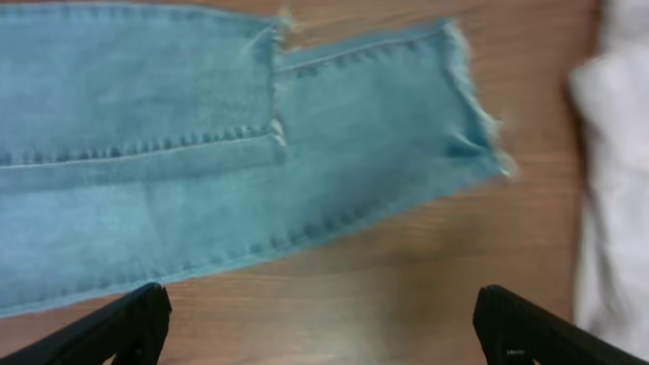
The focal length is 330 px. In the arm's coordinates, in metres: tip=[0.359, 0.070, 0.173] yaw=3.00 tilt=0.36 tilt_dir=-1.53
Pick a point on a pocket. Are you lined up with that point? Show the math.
Pocket: at (136, 87)
Where the gripper would land: (338, 207)
Error right in the picture ~ -0.177 m
Error up in the picture ~ 0.102 m
Picture right, in the arm's axes = (cos(yaw), sin(yaw)) = (cos(3.00), sin(3.00)) = (-0.990, 0.141)
Picture up, in the arm's axes = (-sin(yaw), cos(yaw)) = (-0.141, -0.990)
Move = error right * picture right + error up * picture up = -0.177 * (-0.990, 0.141) + 0.102 * (-0.141, -0.990) = (0.161, -0.126) m
Target = tip + move = (0.359, 0.070) + (0.161, -0.126) = (0.520, -0.056) m
Distance to move = sqrt(0.161**2 + (-0.126)**2) = 0.204 m
Lined up (within 0.02 m)? 0.204 >= 0.02, so no
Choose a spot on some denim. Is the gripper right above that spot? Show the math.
Denim: at (208, 150)
Where the gripper would land: (338, 207)
Error right in the picture ~ -0.112 m
Error up in the picture ~ 0.047 m
Picture right, in the arm's axes = (cos(yaw), sin(yaw)) = (cos(3.00), sin(3.00)) = (-0.990, 0.141)
Picture up, in the arm's axes = (-sin(yaw), cos(yaw)) = (-0.141, -0.990)
Move = error right * picture right + error up * picture up = -0.112 * (-0.990, 0.141) + 0.047 * (-0.141, -0.990) = (0.104, -0.062) m
Target = tip + move = (0.359, 0.070) + (0.104, -0.062) = (0.463, 0.008) m
Distance to move = sqrt(0.104**2 + (-0.062)**2) = 0.121 m
Lined up (within 0.02 m)? 0.121 >= 0.02, so no
